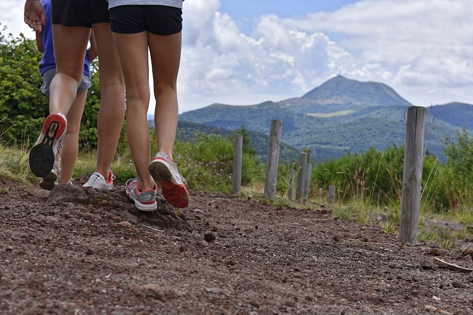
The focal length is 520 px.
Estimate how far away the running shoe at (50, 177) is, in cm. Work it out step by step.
Opposite edges: (59, 163), (41, 188)
Real size across the line of sight: about 23.9 cm
Size in pixels = sqrt((59 - 41)^2 + (188 - 163)^2) = 31 px
Distance from the camera = focal length * real size / size in pixels = 520 * 23.9 / 31 = 400.9 cm
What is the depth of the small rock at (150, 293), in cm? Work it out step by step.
Opposite edges: (131, 287), (165, 294)
Real size across the line of sight: about 13.4 cm
Size in pixels = sqrt((165 - 131)^2 + (294 - 287)^2) = 35 px
Distance from the camera = focal length * real size / size in pixels = 520 * 13.4 / 35 = 199.1 cm
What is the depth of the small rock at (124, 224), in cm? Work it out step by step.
Opposite edges: (117, 223), (132, 224)
Real size across the line of sight: about 8.7 cm
Size in pixels = sqrt((132 - 117)^2 + (224 - 223)^2) = 15 px
Distance from the camera = focal length * real size / size in pixels = 520 * 8.7 / 15 = 301.6 cm
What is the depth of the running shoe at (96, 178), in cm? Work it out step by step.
Opposite edges: (82, 185), (113, 187)
Real size across the line of sight: about 22.5 cm
Size in pixels = sqrt((113 - 82)^2 + (187 - 185)^2) = 31 px
Distance from the camera = focal length * real size / size in pixels = 520 * 22.5 / 31 = 377.4 cm
